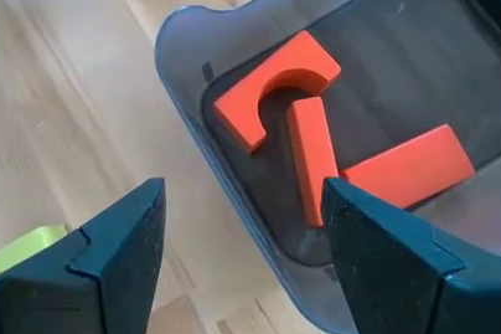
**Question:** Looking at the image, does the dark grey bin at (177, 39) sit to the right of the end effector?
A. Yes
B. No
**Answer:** B

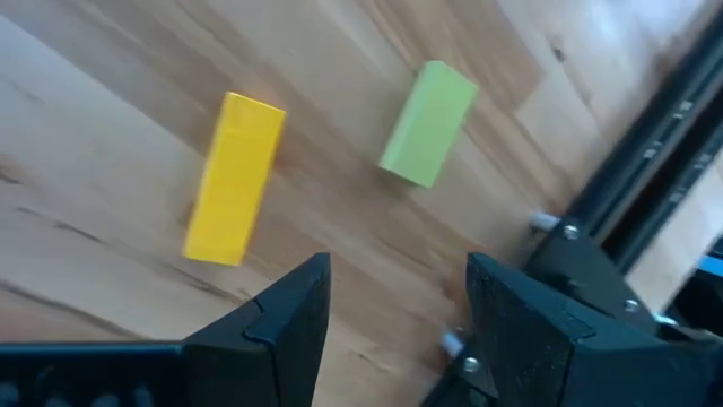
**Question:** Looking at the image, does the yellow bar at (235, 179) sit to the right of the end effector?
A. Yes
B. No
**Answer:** B

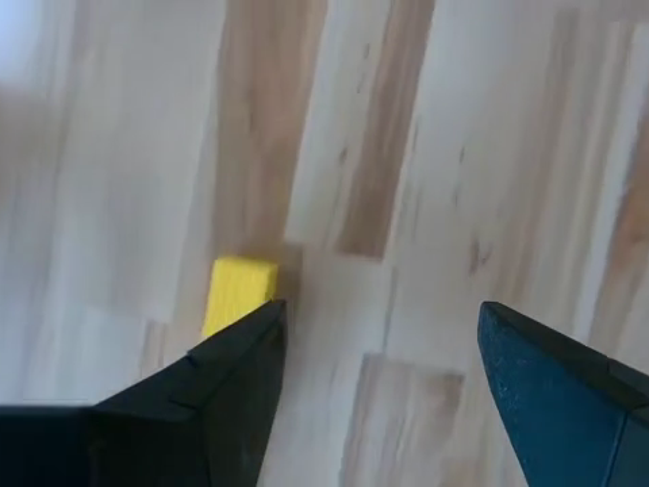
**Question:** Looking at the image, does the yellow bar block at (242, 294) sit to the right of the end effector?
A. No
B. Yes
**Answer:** A

